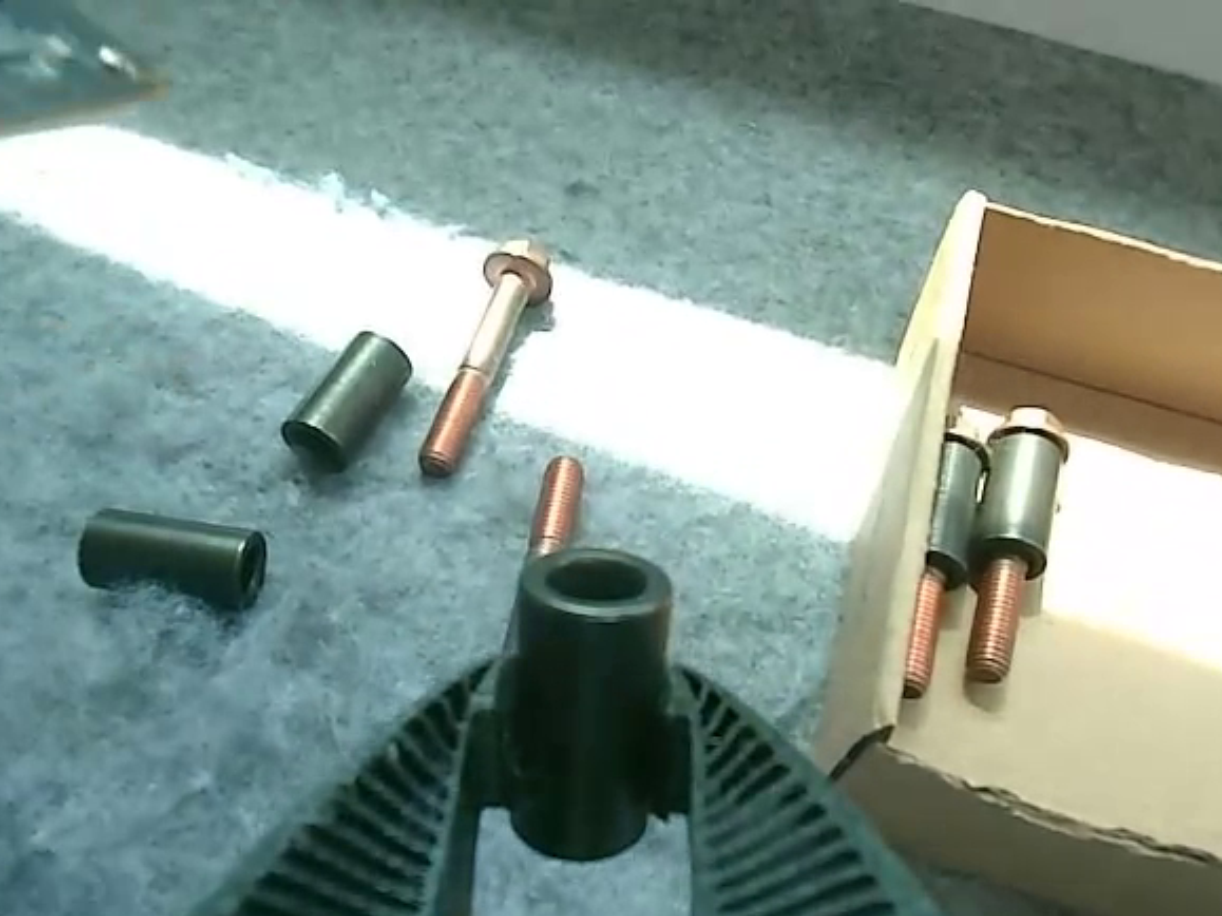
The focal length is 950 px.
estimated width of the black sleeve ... 22mm
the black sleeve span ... 38mm
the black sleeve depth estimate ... 111mm
